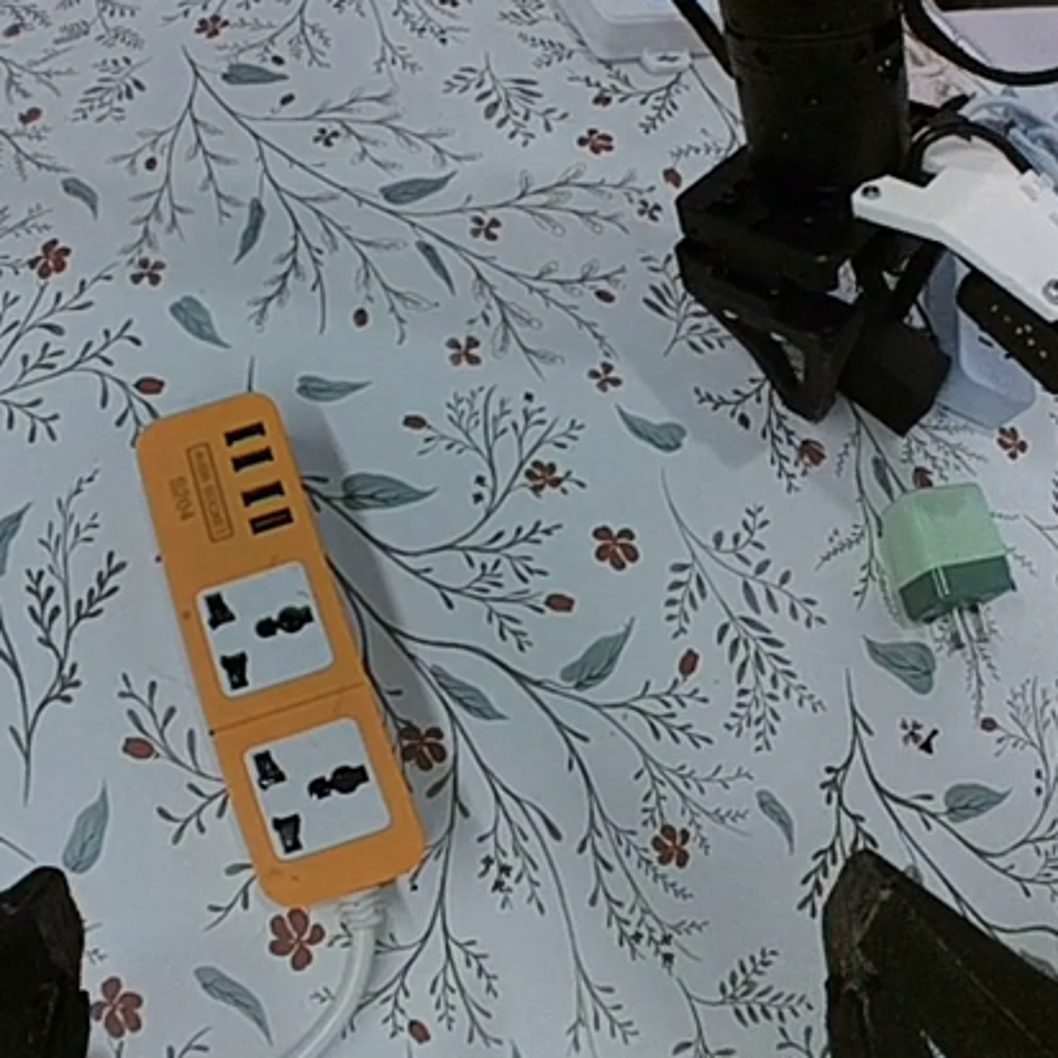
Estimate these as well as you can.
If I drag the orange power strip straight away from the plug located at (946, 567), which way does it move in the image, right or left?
left

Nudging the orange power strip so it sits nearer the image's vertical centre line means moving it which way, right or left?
right

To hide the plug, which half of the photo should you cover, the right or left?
right

